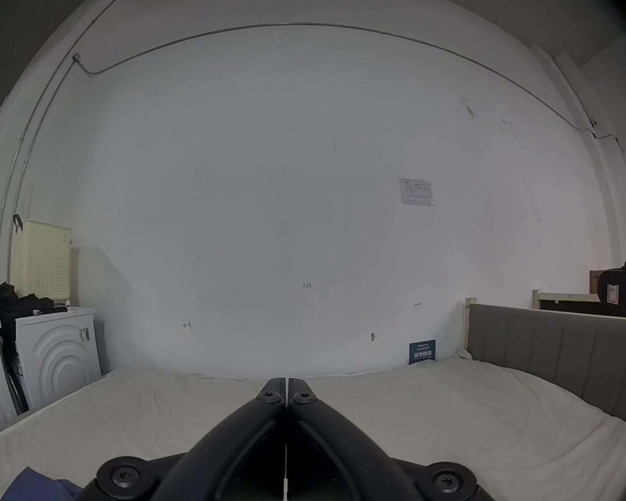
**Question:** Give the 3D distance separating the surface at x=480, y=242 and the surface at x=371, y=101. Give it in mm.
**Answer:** Around 1155 mm

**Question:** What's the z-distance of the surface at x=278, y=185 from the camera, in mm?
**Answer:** Around 1231 mm

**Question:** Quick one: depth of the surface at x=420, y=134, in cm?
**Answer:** Around 137.2 cm

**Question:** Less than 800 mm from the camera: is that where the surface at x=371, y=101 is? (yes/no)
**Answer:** No

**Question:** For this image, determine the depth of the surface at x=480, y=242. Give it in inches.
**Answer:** Around 51.5 in

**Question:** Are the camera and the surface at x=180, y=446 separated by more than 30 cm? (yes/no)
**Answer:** Yes

